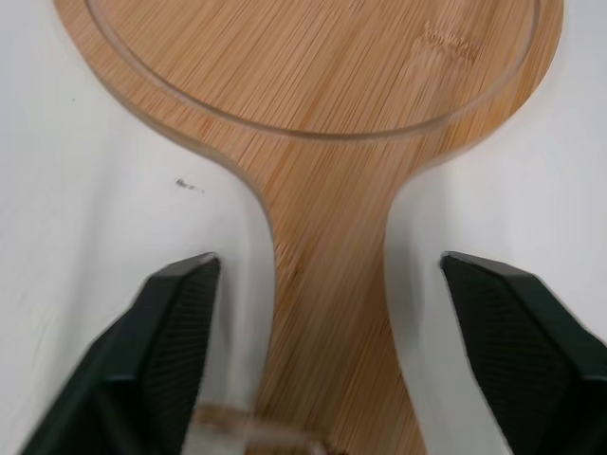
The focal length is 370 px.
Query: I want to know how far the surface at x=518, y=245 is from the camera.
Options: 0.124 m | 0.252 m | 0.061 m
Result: 0.124 m
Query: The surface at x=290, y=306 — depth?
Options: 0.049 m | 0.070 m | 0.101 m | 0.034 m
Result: 0.101 m
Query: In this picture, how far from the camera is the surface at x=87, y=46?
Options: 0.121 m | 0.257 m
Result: 0.121 m
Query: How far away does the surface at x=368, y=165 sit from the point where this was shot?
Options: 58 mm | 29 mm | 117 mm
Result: 117 mm
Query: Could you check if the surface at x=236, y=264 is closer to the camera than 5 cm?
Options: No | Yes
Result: No
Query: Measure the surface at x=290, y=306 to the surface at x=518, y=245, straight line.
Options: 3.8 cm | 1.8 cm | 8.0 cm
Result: 8.0 cm
